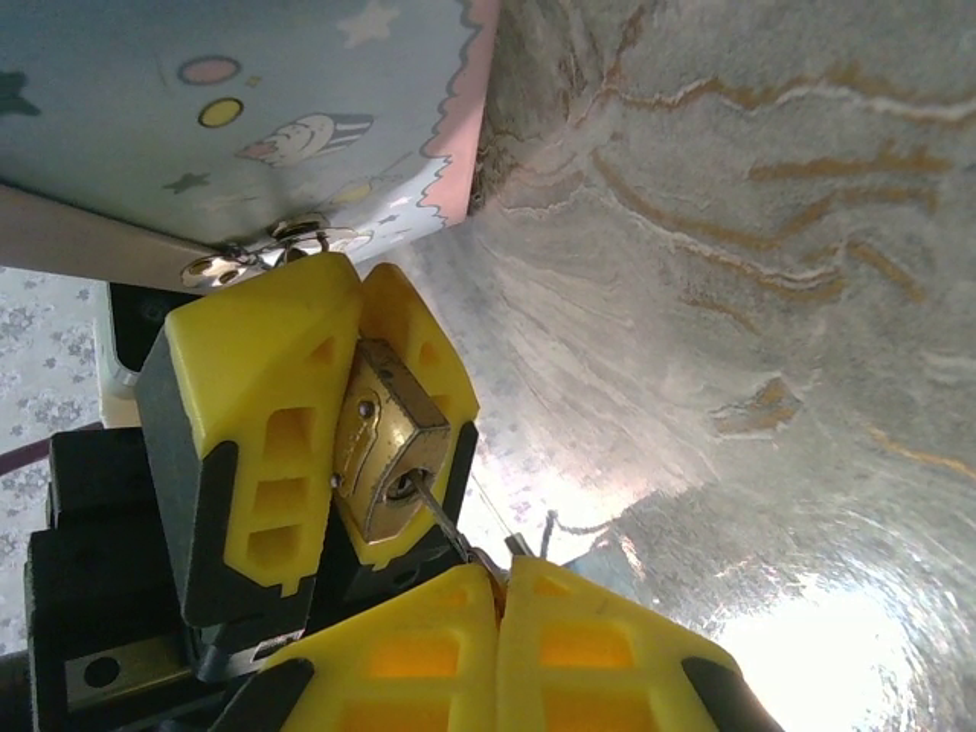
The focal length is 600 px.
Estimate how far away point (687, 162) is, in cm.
7.7
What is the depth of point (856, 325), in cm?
6.1
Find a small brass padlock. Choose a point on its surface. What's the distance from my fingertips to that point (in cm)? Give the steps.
Where the fingertips would meet: at (496, 592), depth: about 9.3 cm
Small brass padlock: at (389, 443), depth: about 10.3 cm
Forward = object depth - fingertip depth = 10.3 - 9.3 = 1.0 cm
Right of the fingertips: about -1.8 cm
Down from the fingertips: about -2.2 cm
Distance = sqrt(forward^2 + right^2 + down^2) = sqrt(1.0^2 + (-1.8)^2 + (-2.2)^2) = 3.0 cm
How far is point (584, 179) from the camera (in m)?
0.11
